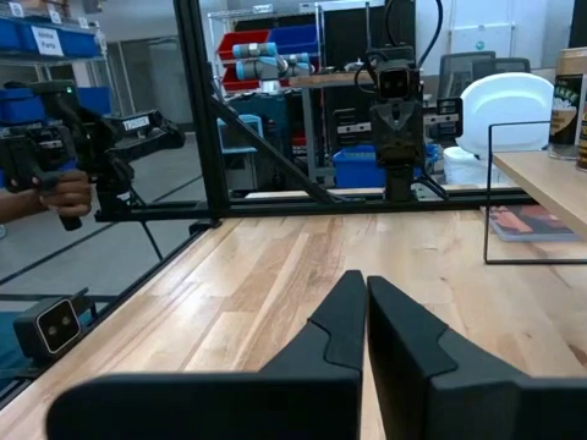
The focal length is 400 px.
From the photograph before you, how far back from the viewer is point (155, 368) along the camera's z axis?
389 millimetres

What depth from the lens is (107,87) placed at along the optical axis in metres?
4.588

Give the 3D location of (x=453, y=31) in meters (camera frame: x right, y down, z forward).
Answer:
(1.433, -1.696, 3.441)

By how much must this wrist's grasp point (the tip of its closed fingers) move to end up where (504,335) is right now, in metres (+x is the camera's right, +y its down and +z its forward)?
(0.185, 0.093, 0.260)

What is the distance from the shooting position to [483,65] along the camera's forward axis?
10.134 ft

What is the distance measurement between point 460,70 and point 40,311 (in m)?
3.557

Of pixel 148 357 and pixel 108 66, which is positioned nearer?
pixel 148 357

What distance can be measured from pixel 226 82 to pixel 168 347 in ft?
8.508

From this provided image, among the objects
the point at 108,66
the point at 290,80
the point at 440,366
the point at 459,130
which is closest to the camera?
the point at 440,366

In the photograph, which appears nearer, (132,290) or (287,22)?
(132,290)

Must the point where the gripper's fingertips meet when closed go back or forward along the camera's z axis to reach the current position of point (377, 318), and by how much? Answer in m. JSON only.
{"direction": "back", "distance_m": 0.023}

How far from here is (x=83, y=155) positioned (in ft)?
2.606

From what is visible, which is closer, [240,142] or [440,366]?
[440,366]

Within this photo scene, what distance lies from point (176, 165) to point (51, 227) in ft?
4.014

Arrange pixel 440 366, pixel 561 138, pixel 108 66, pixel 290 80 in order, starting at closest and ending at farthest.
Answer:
pixel 440 366
pixel 561 138
pixel 290 80
pixel 108 66

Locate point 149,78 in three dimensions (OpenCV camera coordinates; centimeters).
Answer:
(-158.1, -156.8, 455.4)

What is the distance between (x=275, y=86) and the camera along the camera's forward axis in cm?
268.5

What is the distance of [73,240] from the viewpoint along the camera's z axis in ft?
10.790

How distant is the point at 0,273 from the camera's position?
277.5cm

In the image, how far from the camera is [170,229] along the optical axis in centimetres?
85.7

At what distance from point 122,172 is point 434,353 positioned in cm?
89.0

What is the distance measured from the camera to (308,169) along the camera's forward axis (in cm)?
286.4

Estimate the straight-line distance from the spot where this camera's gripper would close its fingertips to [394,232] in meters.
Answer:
0.560

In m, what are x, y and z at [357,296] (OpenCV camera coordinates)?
(0.014, 0.017, 0.087)

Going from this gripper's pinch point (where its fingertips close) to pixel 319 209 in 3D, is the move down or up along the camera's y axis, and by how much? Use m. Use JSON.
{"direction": "up", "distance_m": 0.040}

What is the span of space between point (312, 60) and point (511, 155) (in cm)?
327.7

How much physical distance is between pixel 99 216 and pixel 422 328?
3.032ft
